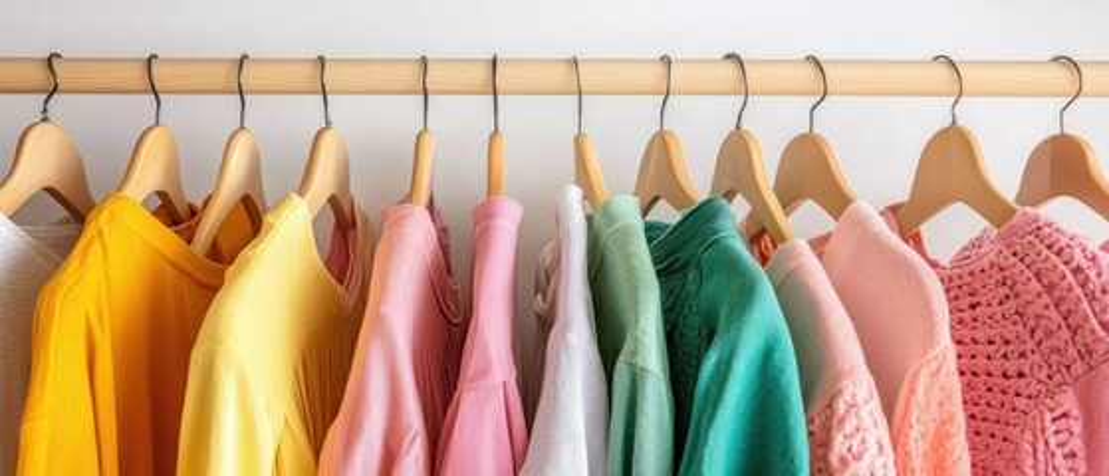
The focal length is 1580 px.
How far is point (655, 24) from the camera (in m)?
1.938
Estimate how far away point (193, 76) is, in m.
1.588
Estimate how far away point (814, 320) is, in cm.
137.1
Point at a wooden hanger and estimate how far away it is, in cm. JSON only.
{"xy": [235, 181], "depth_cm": 157.3}
